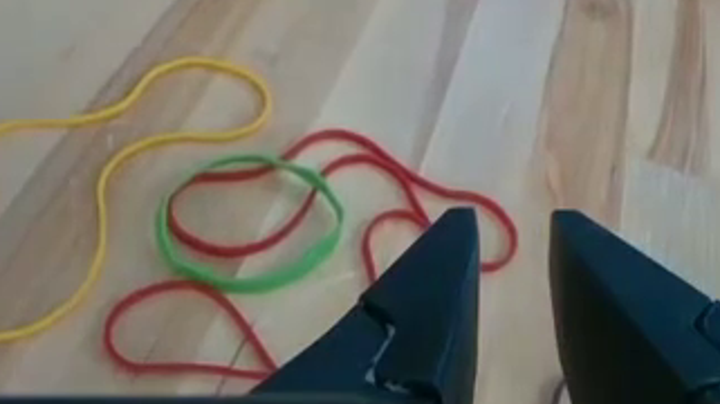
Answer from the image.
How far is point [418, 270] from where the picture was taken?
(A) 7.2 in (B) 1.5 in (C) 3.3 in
(C) 3.3 in
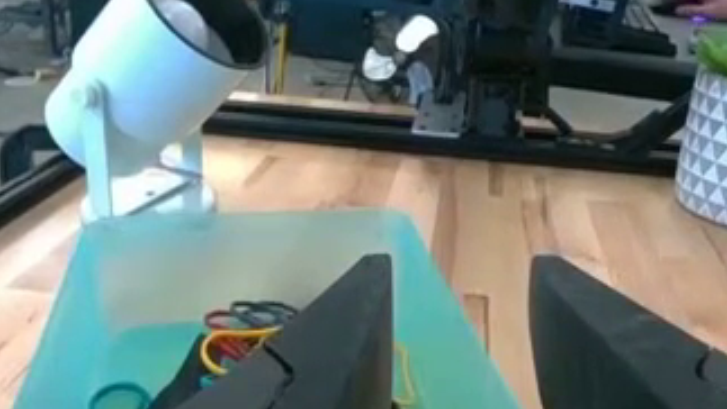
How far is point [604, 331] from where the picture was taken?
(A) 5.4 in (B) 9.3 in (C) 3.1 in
(C) 3.1 in
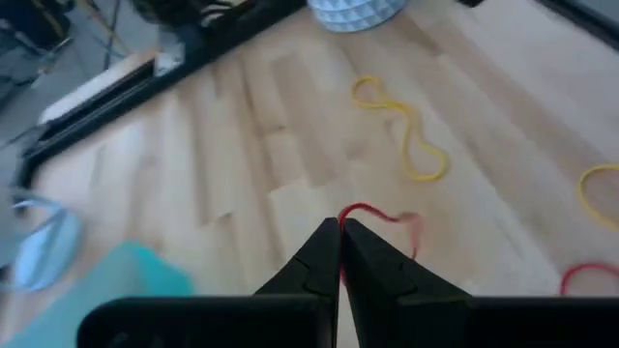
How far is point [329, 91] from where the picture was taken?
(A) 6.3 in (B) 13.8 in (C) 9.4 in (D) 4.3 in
(B) 13.8 in
